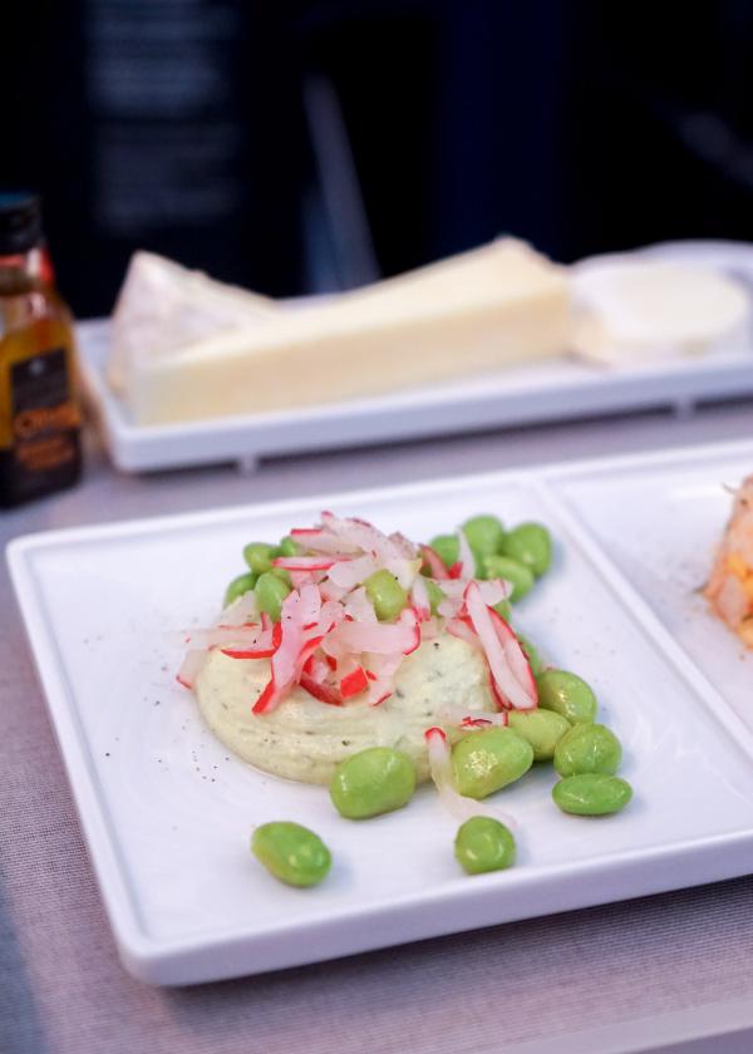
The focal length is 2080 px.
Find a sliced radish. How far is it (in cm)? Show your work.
Location: (502, 653)
Endpoints: (468, 584), (530, 709)
Apparent size = √((530 − 468)² + (709 − 584)²) = 140 px
Physical size ≈ 2.4 cm
Distance from the camera = focal length × physical size / apparent size = 2080 × 2.4 / 140 = 35.7 cm
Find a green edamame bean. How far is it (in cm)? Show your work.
Location: (373, 783)
Endpoints: (331, 798), (412, 767)
Apparent size = √((412 − 331)² + (798 − 767)²) = 87 px
Physical size ≈ 1.4 cm
Distance from the camera = focal length × physical size / apparent size = 2080 × 1.4 / 87 = 33.5 cm
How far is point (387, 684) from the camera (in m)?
0.345
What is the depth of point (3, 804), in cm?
35.1
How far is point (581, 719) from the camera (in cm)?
35.1
